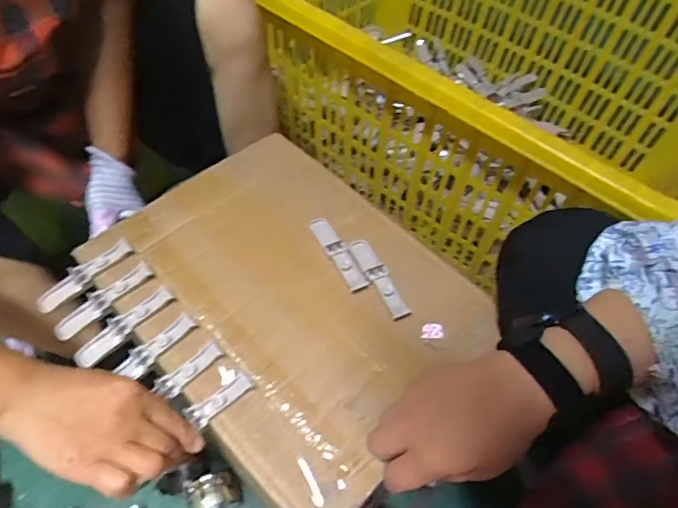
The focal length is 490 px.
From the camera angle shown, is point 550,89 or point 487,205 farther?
point 550,89

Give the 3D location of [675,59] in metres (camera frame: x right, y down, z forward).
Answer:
(0.593, -0.342, 0.868)

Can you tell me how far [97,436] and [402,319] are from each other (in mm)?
271

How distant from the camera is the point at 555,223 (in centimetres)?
45.5

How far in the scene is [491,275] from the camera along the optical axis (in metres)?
0.732

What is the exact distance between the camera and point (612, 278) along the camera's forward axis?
366mm

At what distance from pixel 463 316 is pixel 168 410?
0.924ft

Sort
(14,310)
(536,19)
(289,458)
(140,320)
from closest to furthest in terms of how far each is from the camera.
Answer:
(289,458)
(140,320)
(14,310)
(536,19)

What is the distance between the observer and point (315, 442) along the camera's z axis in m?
0.411

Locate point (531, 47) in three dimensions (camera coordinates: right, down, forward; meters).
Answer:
(0.401, -0.429, 1.028)

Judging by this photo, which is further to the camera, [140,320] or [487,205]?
[487,205]

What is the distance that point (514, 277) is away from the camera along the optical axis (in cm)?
47.4

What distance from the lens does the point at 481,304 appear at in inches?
19.54

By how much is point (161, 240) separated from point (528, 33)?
0.879 meters

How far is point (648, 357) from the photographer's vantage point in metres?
0.346

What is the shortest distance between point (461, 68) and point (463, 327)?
0.811m

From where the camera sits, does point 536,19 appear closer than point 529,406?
No

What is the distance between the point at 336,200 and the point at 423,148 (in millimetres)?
184

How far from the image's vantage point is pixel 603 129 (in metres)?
1.009

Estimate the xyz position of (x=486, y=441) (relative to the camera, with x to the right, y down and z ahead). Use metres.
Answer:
(0.096, 0.122, 0.322)

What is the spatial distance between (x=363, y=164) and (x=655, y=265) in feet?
1.963

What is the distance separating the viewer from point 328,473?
398 mm

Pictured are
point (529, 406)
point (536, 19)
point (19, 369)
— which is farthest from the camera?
point (536, 19)
